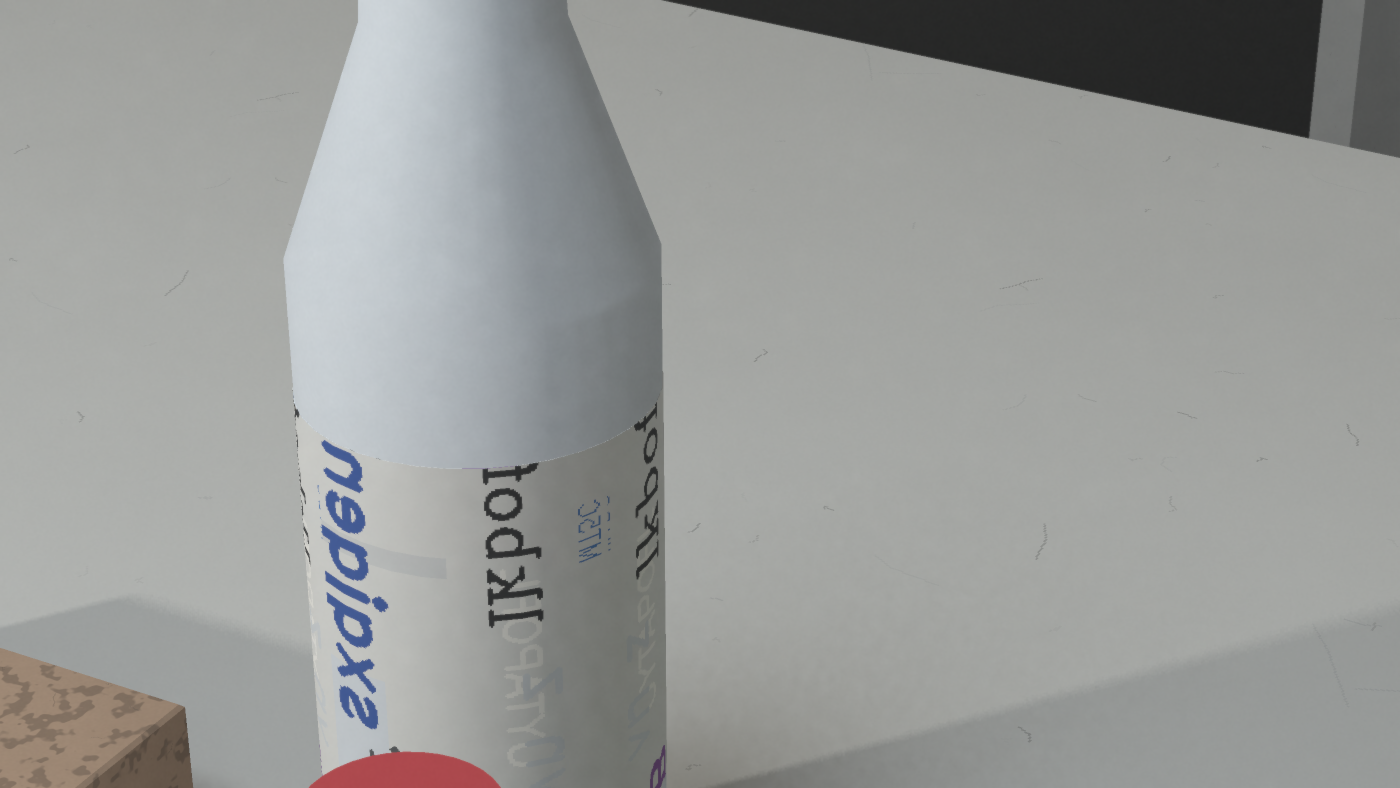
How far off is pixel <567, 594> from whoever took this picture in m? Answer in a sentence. It's about 0.456m away.
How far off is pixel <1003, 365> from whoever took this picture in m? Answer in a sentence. It's about 0.728m away.
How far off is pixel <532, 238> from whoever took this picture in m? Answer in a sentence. It's about 0.431m away.
